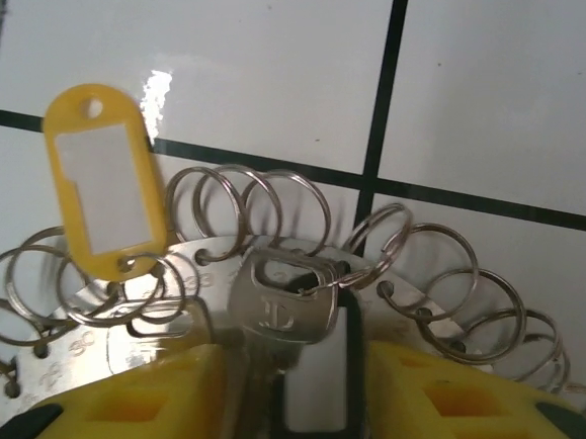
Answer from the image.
Measured in 3D, the distance from the yellow plastic tag located at (x=101, y=176) to the spot at (x=49, y=29) is 1.6 in.
The estimated depth of the yellow plastic tag located at (x=101, y=176) from the camera is 3.9 in.
In camera coordinates, the spot at (x=252, y=356) has a depth of 3.7 in.
From the lens, the spot at (x=457, y=343) is about 3.9 in away.
The camera is separated from the silver key located at (x=282, y=297) by 3.7 in.
In this image, the depth of the black-framed tag located at (x=319, y=390) is roughly 3.6 in.
